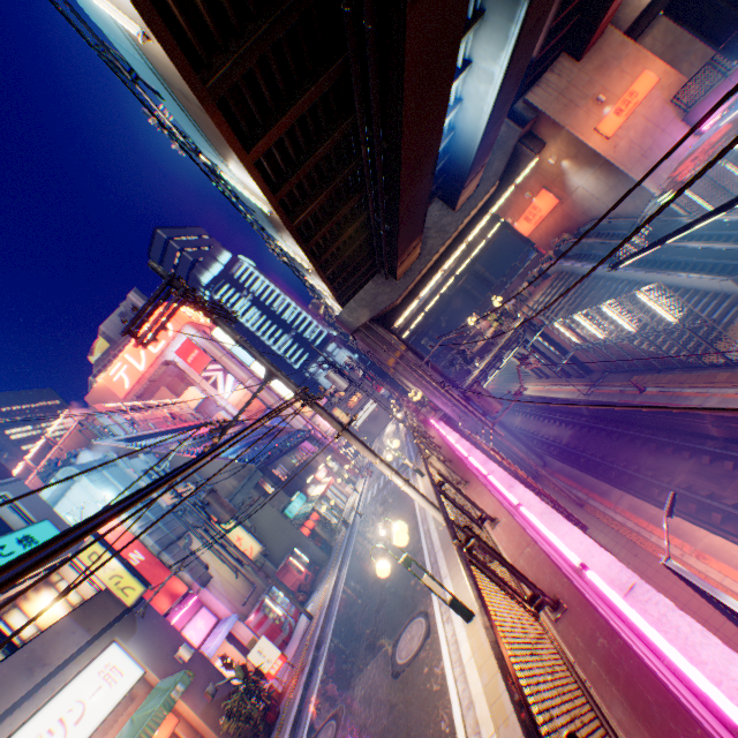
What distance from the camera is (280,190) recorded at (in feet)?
31.1

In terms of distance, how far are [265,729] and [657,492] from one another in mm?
16594

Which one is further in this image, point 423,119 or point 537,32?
point 537,32

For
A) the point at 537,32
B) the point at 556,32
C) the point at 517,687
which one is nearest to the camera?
the point at 517,687

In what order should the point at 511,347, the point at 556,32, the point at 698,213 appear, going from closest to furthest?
the point at 556,32 → the point at 698,213 → the point at 511,347

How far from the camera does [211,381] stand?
4550cm

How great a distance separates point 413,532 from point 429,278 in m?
15.7

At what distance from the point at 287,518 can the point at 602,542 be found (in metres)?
17.4

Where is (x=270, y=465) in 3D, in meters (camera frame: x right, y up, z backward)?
(-7.79, -7.61, -29.17)

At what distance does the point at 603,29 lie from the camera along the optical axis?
21.0 metres

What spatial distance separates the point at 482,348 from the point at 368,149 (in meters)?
22.5

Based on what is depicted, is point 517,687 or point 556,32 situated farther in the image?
point 556,32

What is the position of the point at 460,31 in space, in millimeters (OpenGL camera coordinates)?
(2024, 7448, -8148)

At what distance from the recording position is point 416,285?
23797mm

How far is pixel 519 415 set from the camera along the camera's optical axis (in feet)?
116

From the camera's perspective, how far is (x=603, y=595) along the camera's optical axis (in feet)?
16.0

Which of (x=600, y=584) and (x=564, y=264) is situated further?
(x=564, y=264)

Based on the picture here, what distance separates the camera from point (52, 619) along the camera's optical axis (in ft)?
35.0

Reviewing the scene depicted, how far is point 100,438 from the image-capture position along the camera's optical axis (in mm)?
25703

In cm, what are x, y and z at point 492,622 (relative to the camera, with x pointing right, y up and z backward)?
(94, -191, -279)

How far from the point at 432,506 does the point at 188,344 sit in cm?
4527

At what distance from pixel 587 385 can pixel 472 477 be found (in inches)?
785

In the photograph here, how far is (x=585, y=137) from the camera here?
21.7 metres
